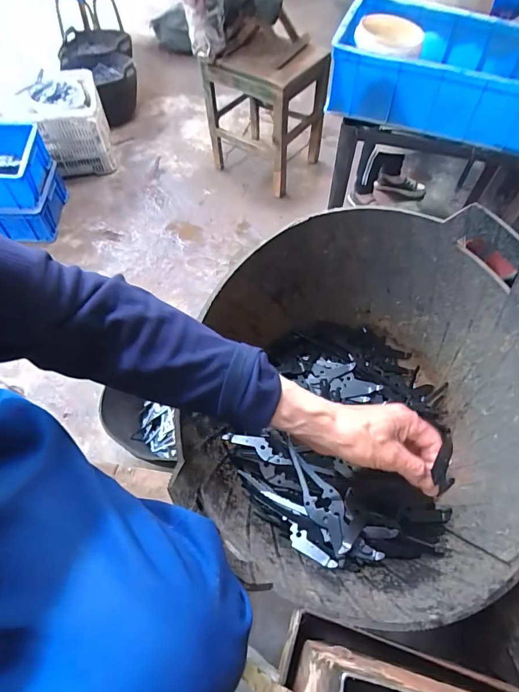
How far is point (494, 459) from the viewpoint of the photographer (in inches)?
16.82

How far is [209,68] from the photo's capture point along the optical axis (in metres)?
1.794

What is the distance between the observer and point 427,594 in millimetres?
333

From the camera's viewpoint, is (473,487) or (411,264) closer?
(473,487)

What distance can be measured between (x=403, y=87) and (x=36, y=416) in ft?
3.392

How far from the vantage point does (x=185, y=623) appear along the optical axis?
19.8 centimetres

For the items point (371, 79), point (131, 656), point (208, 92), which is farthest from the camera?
point (208, 92)

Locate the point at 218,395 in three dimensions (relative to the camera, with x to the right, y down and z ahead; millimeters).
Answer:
(-34, 46, 334)

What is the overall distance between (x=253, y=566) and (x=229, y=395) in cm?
15.6

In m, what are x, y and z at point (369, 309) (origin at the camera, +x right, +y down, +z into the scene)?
(0.172, -0.050, 0.586)

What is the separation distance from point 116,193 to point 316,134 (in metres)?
1.049

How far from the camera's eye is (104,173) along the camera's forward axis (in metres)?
2.111

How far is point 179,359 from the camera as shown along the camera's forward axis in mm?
321

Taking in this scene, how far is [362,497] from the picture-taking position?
41.8cm

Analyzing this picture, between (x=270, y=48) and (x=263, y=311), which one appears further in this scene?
(x=270, y=48)

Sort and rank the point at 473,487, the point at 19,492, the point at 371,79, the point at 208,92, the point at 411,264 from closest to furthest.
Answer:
1. the point at 19,492
2. the point at 473,487
3. the point at 411,264
4. the point at 371,79
5. the point at 208,92

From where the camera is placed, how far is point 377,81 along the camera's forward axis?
94.3 cm

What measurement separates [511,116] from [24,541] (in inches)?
46.17

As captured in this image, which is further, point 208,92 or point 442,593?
point 208,92

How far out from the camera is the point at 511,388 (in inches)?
16.90

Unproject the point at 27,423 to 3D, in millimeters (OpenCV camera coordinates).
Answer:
(-175, 61, 299)

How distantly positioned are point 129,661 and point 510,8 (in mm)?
1979

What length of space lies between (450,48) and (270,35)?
0.943 m
